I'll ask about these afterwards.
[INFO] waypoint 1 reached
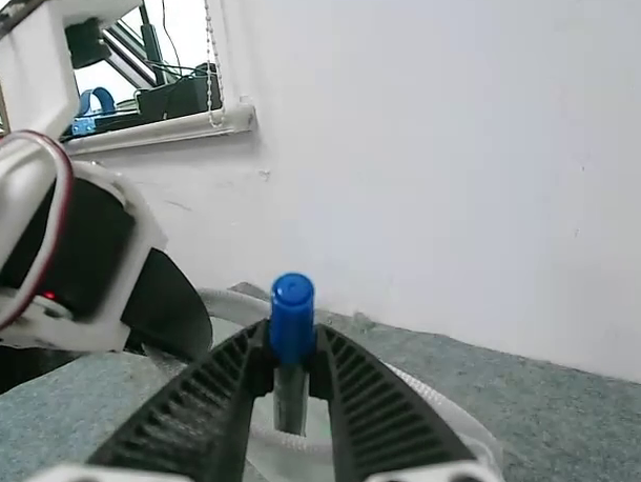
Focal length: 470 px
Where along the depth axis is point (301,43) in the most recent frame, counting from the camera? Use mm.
539 millimetres
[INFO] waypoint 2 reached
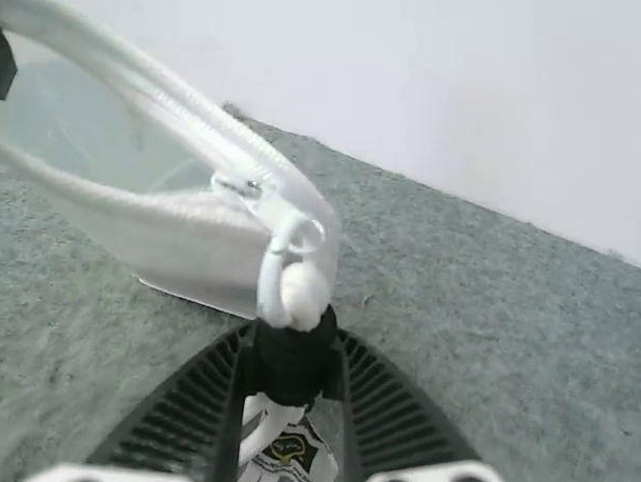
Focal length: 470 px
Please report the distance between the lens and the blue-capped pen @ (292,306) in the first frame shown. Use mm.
113 millimetres
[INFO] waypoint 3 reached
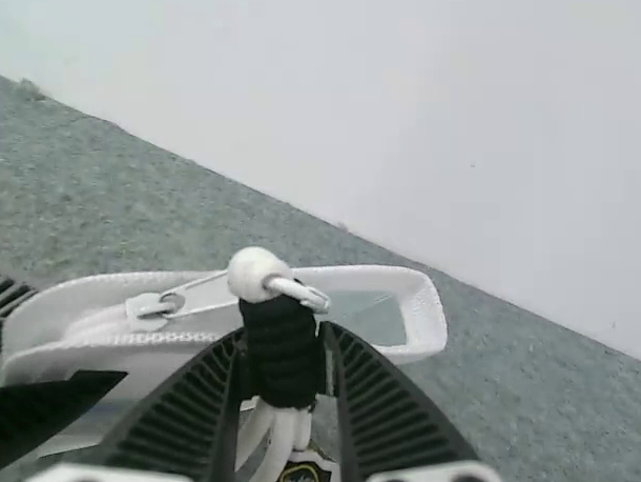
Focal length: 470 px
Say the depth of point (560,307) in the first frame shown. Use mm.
423 millimetres
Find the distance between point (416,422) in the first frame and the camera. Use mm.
89 millimetres
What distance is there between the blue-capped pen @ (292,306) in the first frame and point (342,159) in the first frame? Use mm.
452 millimetres
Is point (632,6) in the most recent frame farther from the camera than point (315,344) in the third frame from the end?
Yes
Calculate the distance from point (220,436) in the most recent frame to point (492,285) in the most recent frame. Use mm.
478 millimetres
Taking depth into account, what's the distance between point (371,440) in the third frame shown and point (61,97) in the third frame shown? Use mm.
607 millimetres
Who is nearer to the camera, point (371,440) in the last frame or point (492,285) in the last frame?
Point (371,440) in the last frame
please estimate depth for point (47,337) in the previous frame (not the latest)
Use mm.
279 millimetres
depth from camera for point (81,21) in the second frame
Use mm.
118 millimetres
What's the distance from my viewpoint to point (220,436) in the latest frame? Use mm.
92 millimetres
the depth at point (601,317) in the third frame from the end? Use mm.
401 millimetres
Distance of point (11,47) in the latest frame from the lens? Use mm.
547 millimetres
